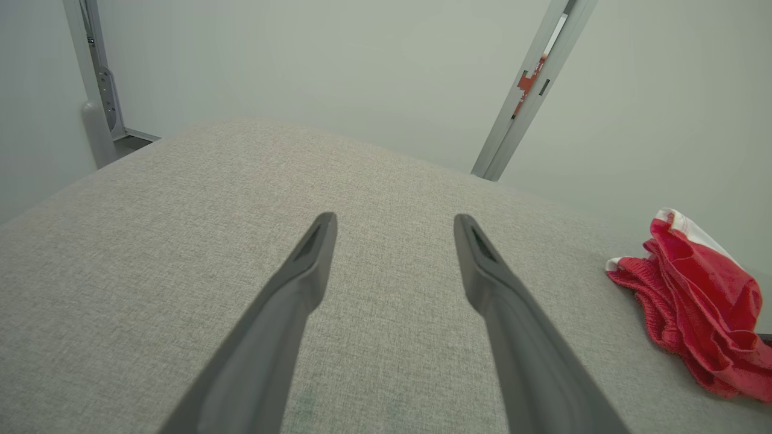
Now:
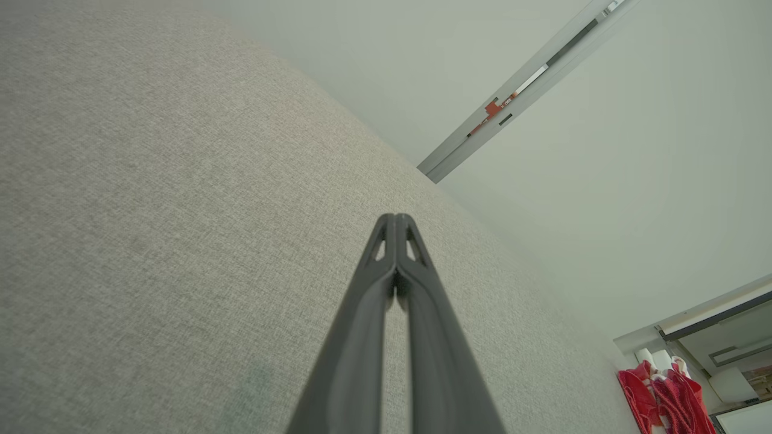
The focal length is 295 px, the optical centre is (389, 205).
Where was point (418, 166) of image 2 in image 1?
[473, 169]
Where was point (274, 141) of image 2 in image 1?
[323, 206]
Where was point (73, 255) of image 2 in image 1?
[187, 374]
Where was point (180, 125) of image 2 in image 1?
[242, 225]
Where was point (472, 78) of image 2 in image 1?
[492, 62]
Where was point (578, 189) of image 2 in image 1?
[663, 122]
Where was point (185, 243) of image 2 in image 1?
hidden
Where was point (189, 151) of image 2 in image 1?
[255, 245]
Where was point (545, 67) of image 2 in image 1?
[564, 17]
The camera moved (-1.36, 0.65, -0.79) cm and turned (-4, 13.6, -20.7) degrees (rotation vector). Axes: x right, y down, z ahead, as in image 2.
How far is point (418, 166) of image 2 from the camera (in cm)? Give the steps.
Same point in image 1: (473, 169)
Lens distortion: small
Corrected for the turn = (473, 169) rotated by (4, -13.6, 20.7) degrees = (413, 169)
Disparity in x = 413 - 418 = -5 px, too small to triangulate
Depth ~ 79.7 cm
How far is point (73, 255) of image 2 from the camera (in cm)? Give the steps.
Same point in image 1: (187, 374)
Lens distortion: too large to triangulate
Depth ~ 12.9 cm
